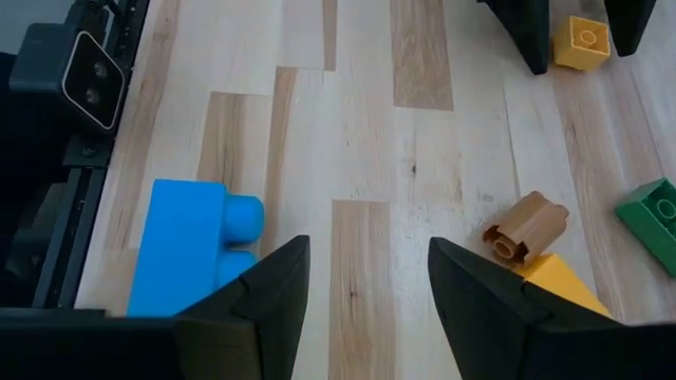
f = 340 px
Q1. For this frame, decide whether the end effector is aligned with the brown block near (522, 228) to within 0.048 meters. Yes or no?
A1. No

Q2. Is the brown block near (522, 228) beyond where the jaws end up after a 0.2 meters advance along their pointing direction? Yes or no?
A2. No

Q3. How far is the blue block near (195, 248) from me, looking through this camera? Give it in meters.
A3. 0.175

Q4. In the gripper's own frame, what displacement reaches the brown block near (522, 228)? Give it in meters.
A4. 0.099 right, 0.036 down, 0.086 forward

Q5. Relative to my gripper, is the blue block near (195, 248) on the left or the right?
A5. left

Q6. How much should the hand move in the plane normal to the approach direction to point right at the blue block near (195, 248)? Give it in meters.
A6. 0.084 left, 0.033 down

